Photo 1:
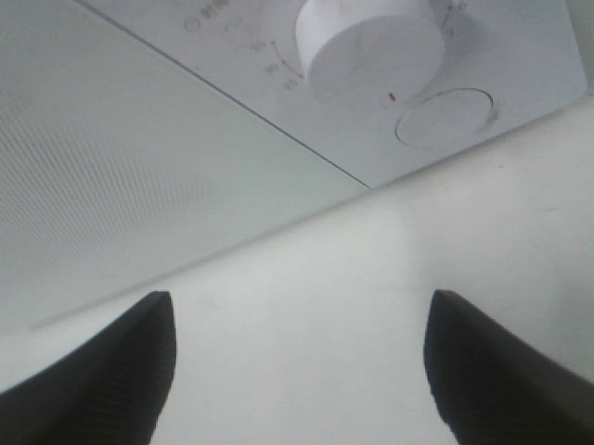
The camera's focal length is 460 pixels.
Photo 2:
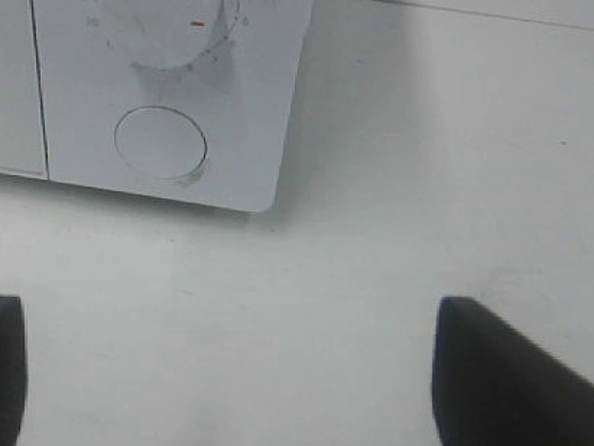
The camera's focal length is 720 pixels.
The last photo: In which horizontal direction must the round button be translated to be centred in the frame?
right
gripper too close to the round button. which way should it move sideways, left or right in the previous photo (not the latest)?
left
